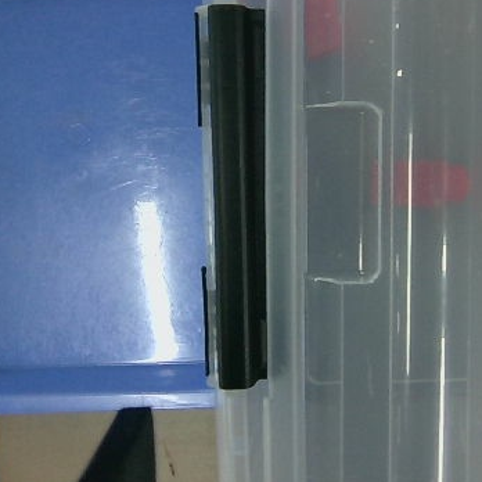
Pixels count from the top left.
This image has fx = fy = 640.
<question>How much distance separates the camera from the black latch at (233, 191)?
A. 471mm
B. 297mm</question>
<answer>B</answer>
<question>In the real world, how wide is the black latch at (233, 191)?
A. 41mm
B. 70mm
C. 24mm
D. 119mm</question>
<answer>C</answer>
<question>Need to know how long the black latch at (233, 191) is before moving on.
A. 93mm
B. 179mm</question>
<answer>B</answer>
